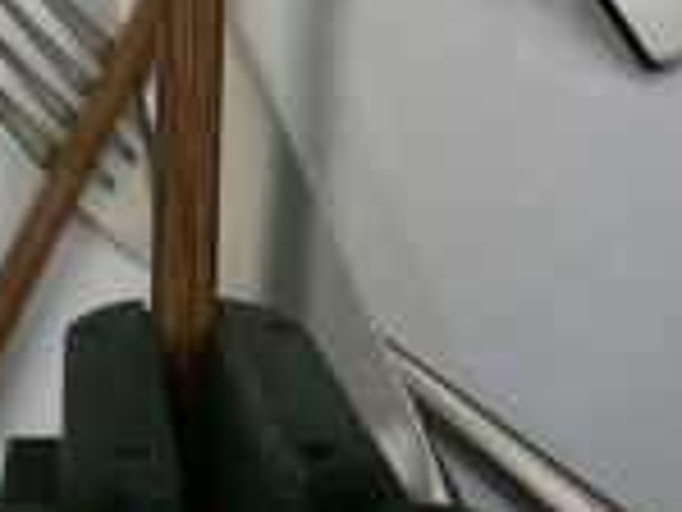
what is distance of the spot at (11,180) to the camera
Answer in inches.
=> 6.2
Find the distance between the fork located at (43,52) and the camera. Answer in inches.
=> 6.4
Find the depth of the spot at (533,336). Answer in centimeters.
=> 16.8
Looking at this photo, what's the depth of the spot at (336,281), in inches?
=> 6.2
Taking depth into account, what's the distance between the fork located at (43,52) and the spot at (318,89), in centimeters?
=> 4.6
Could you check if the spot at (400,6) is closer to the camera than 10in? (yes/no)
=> Yes
